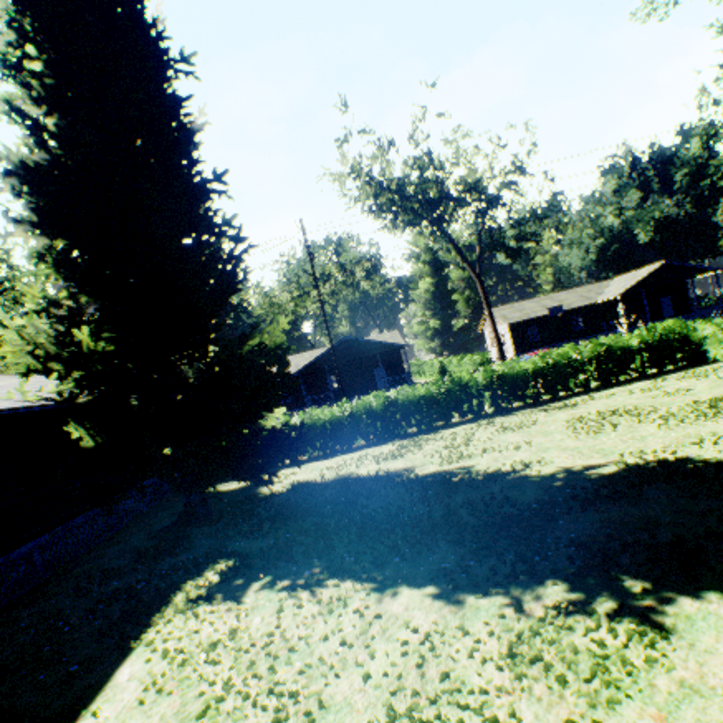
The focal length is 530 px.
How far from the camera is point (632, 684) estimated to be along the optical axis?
15.7 feet

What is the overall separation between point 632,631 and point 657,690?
90 centimetres

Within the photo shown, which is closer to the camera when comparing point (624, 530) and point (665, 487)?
point (624, 530)

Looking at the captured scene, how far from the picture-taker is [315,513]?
13.9 metres

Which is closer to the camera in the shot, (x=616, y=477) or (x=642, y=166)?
(x=616, y=477)

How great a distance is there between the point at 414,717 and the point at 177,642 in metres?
4.60

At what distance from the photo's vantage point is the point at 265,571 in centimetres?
1033

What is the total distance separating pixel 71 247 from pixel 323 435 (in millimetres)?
12886

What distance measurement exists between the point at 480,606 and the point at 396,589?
5.16 ft

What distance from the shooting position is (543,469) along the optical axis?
12875mm

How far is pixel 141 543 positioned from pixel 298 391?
3881 centimetres

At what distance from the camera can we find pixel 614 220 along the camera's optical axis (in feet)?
237

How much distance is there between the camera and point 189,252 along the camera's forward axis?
1583cm

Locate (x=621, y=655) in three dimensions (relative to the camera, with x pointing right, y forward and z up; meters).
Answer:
(2.62, 5.20, -2.98)

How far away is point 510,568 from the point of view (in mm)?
7835

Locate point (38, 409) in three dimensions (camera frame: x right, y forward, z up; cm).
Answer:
(-820, 1347, -126)

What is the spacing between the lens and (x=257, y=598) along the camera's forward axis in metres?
9.07

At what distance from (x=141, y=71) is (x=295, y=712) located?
16866 millimetres

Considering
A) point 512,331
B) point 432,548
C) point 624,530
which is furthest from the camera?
point 512,331

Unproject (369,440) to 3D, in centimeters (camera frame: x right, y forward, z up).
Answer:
(40, 2441, -376)

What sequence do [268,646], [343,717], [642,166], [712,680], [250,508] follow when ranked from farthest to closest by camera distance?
[642,166] → [250,508] → [268,646] → [343,717] → [712,680]

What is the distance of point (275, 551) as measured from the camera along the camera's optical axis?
1146 centimetres

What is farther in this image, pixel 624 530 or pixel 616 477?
pixel 616 477
